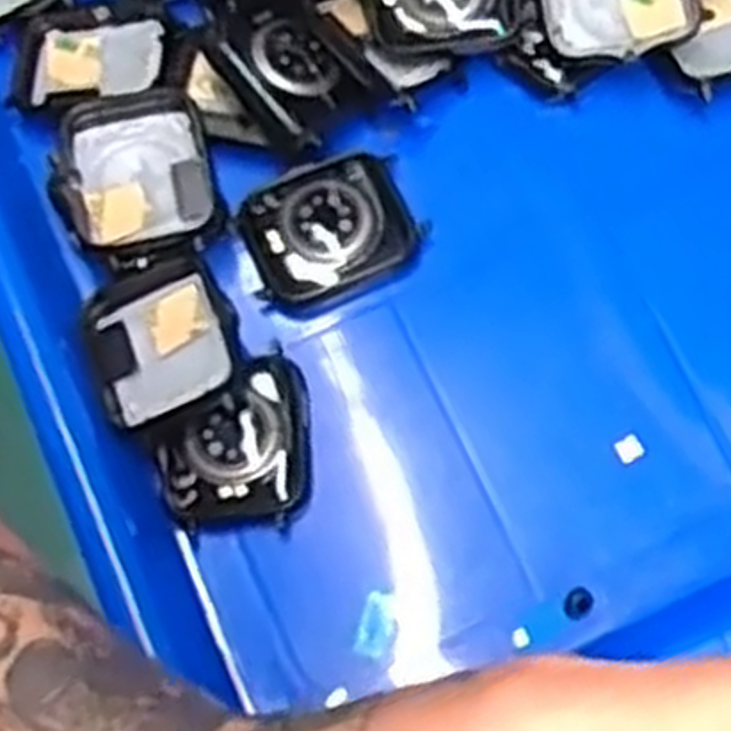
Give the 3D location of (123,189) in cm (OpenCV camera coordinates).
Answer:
(-6.4, -4.7, 36.8)

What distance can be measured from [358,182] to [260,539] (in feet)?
0.32

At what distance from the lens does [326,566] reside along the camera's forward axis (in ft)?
1.15

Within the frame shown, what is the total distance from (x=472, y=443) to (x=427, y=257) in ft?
0.18

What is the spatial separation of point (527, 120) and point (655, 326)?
70 millimetres

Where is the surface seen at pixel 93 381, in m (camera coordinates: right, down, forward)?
(-0.069, 0.004, 0.357)

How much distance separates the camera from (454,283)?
372mm

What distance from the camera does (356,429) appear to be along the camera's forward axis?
1.172 feet

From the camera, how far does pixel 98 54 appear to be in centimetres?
39.3

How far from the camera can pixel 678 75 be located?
380 mm

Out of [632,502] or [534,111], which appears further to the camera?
[534,111]

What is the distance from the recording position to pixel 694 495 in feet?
1.15

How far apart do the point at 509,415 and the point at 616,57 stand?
0.10 metres

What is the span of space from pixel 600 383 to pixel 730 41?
0.11 m

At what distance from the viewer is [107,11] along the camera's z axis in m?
0.39

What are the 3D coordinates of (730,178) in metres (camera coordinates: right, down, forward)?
(0.101, -0.052, 0.378)

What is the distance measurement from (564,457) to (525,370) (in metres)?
0.03

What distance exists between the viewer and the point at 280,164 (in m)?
0.37

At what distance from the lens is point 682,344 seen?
36.5 cm
